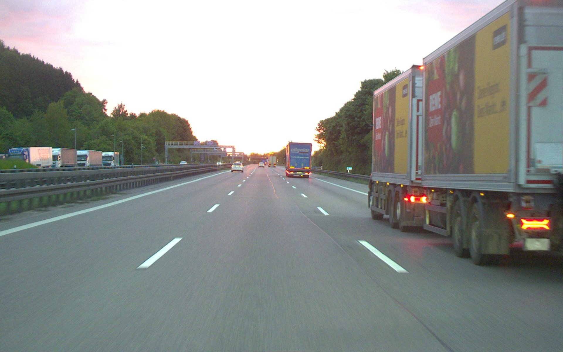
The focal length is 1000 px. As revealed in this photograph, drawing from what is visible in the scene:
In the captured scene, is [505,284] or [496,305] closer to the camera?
[496,305]

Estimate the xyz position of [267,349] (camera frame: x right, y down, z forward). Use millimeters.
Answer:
(-102, 1496, 8532)

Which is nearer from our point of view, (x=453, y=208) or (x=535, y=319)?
(x=535, y=319)

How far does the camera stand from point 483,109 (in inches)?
605

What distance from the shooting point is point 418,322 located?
1025cm

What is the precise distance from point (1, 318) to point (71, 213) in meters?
20.0

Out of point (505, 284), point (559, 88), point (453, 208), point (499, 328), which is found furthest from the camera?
point (453, 208)

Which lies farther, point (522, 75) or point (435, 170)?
point (435, 170)

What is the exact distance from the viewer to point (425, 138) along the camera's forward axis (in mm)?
20910

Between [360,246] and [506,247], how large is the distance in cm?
621

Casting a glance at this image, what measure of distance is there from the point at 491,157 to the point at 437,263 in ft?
9.12

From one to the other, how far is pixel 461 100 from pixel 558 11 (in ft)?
17.4

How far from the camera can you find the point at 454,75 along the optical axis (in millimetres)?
17712

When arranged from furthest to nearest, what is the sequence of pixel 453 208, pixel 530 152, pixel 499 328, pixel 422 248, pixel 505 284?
pixel 422 248 → pixel 453 208 → pixel 505 284 → pixel 530 152 → pixel 499 328

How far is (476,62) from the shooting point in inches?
630

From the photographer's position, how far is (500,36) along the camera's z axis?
1419 centimetres

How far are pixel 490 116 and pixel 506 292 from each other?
3048 millimetres

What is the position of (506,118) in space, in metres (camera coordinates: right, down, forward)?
(3.12, -0.73, 13.84)

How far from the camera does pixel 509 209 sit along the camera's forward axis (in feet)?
46.2

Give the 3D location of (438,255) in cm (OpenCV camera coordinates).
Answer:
(291, 151, 1837)

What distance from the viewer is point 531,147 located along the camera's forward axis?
12453 millimetres

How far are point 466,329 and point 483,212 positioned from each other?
6.08 m

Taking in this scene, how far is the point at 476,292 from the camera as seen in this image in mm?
12877
